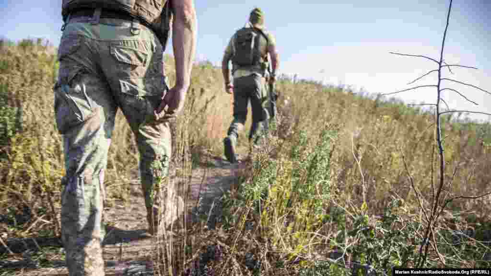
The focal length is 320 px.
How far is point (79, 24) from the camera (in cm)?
135.3
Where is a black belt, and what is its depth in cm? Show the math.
Position in the image: (102, 14)
Opposite edges: (70, 13), (140, 20)
Apparent span = √((140 - 70)² + (20 - 13)²) = 70 px
True span ≈ 30.2 cm
Distance = focal length · true span / apparent span = 320 · 30.2 / 70 = 138.1 cm
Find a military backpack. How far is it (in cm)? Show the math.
Position in the image: (249, 48)
Opposite edges: (246, 67), (252, 27)
Apparent span = √((252 - 246)² + (67 - 27)²) = 40 px
True span ≈ 41.6 cm
Distance = focal length · true span / apparent span = 320 · 41.6 / 40 = 332.8 cm
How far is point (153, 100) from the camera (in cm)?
146.4
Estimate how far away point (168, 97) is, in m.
1.493
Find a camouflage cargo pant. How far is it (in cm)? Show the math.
Position in the image: (92, 116)
Opposite edges: (84, 275), (119, 19)
Apparent span = √((119 - 84)² + (275 - 19)²) = 258 px
True span ≈ 108.1 cm
Distance = focal length · true span / apparent span = 320 · 108.1 / 258 = 134.1 cm
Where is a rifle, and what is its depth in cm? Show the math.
Position in the image: (272, 95)
Opposite edges: (269, 62), (274, 118)
Apparent span = √((274 - 269)² + (118 - 62)²) = 56 px
True span ≈ 63.5 cm
Distance = focal length · true span / apparent span = 320 · 63.5 / 56 = 362.9 cm
